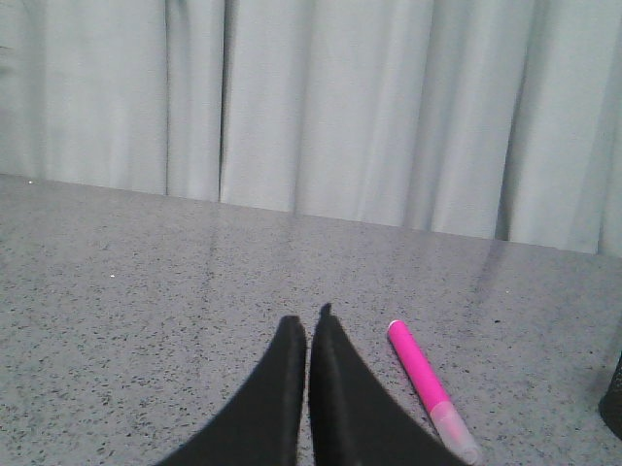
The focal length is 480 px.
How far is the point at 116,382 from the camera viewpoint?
0.276 meters

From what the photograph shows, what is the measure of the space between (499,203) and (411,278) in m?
0.280

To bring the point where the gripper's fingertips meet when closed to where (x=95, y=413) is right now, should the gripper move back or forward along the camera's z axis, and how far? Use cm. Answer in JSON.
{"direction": "forward", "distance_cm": 13.5}

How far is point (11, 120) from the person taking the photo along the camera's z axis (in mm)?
637

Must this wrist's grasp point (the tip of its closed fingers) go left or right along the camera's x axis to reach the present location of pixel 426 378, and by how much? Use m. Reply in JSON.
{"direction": "right", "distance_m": 0.073}

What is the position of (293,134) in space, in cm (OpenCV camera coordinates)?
(-2.6, -10.8, 65.3)

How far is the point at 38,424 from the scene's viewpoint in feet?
0.782

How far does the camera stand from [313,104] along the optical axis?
67.2 centimetres

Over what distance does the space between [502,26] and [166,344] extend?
56.1 centimetres

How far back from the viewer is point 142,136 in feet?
2.097

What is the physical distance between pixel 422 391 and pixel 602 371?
0.556 feet

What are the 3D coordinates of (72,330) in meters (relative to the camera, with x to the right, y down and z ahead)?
(-0.159, 0.077, 0.320)

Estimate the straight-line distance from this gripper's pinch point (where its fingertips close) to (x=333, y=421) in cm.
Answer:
4.3

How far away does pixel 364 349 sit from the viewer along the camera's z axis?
0.349m

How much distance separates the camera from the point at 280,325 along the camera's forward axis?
104 mm

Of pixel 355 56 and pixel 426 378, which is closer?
pixel 426 378

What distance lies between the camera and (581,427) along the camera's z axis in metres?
0.298

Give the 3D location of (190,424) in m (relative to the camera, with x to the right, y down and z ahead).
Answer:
(-0.063, 0.111, 0.253)

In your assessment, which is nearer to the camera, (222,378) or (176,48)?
(222,378)

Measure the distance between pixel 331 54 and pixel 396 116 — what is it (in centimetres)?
12.5

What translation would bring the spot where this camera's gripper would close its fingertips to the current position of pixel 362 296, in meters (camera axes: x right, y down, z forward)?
(0.047, 0.043, 0.321)

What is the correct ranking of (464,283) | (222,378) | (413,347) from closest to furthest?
1. (222,378)
2. (413,347)
3. (464,283)

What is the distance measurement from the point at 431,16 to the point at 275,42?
20.1cm

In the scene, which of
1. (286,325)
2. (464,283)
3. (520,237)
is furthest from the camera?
(520,237)

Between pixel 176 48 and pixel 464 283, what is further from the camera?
pixel 176 48

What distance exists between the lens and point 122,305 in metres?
0.361

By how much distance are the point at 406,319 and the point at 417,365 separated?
0.296 ft
